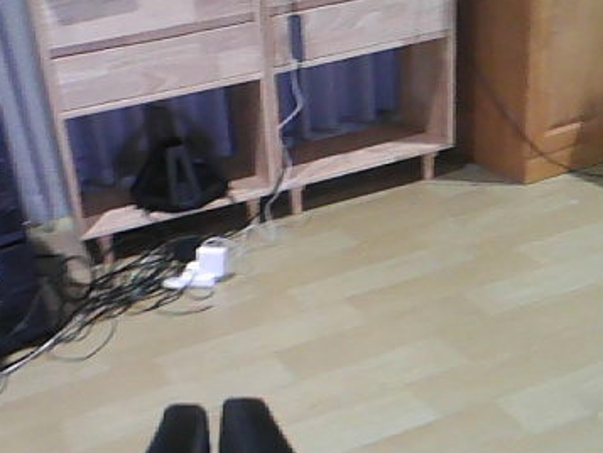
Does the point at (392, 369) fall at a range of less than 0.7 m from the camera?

No.

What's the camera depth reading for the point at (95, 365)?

I'd say 1.85 m.

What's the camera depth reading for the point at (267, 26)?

Roughly 2.23 m.

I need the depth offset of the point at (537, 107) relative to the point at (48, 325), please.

Close to 0.56 m.

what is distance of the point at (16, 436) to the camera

The point at (16, 436) sits about 1.64 m away.

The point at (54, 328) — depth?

I'd say 1.97 m.

